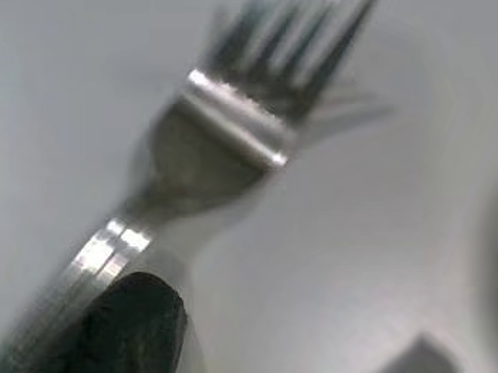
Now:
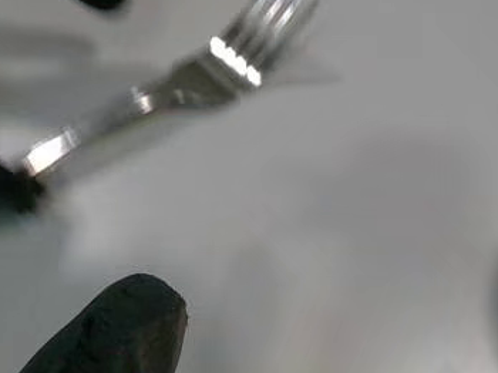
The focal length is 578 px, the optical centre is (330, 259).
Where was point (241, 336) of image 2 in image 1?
hidden
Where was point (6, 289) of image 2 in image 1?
out of view
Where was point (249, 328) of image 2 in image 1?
hidden
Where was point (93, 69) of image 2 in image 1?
out of view
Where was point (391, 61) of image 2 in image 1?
out of view
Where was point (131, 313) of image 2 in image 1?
on the gripper
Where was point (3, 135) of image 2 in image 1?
out of view
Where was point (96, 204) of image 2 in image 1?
out of view
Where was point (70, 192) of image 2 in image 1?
out of view
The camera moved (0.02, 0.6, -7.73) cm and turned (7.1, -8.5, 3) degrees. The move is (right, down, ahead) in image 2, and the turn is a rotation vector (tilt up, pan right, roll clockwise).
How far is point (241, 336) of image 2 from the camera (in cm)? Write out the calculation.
Same point in image 1: hidden, so can't triangulate
Depth ≈ 17.6 cm
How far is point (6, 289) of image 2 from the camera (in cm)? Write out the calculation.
Same point in image 1: out of view, so can't triangulate
Depth ≈ 16.7 cm
